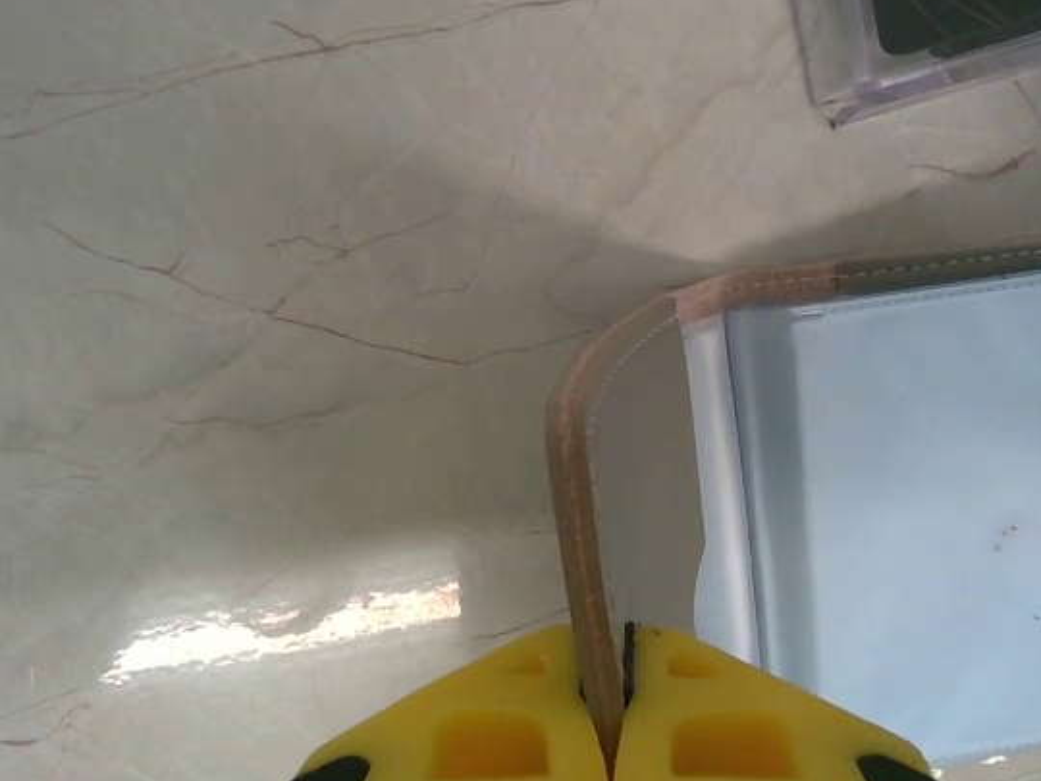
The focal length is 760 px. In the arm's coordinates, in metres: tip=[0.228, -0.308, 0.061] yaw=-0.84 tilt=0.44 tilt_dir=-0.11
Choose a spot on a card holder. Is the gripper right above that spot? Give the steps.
Card holder: pixel (644, 492)
Spot straight below the gripper: (528, 549)
Offset right in the picture: about 0.009 m
Offset up in the picture: about 0.019 m
Picture right, in the arm's axes = (cos(yaw), sin(yaw)) = (cos(-0.84), sin(-0.84)) = (0.667, -0.745)
Picture up, in the arm's axes = (-sin(yaw), cos(yaw)) = (0.745, 0.667)
Move = offset right * picture right + offset up * picture up = 0.009 * (0.667, -0.745) + 0.019 * (0.745, 0.667) = (0.020, 0.006) m
New position = tip + move = (0.228, -0.308) + (0.020, 0.006) = (0.248, -0.302) m
Distance to move = sqrt(0.020^2 + 0.006^2) = 0.021 m
Lined up (within 0.02 m)? 0.021 >= 0.02, so no
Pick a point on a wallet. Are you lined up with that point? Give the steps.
Wallet: pixel (841, 471)
Spot straight below the gripper: (528, 549)
Offset right in the picture: about 0.052 m
Offset up in the picture: about 0.014 m
Picture right, in the arm's axes = (cos(yaw), sin(yaw)) = (cos(-0.84), sin(-0.84)) = (0.667, -0.745)
Picture up, in the arm's axes = (-sin(yaw), cos(yaw)) = (0.745, 0.667)
Move = offset right * picture right + offset up * picture up = 0.052 * (0.667, -0.745) + 0.014 * (0.745, 0.667) = (0.045, -0.029) m
New position = tip + move = (0.228, -0.308) + (0.045, -0.029) = (0.273, -0.337) m
Distance to move = sqrt(0.045^2 + (-0.029)^2) = 0.054 m
Lined up (within 0.02 m)? 0.054 >= 0.02, so no
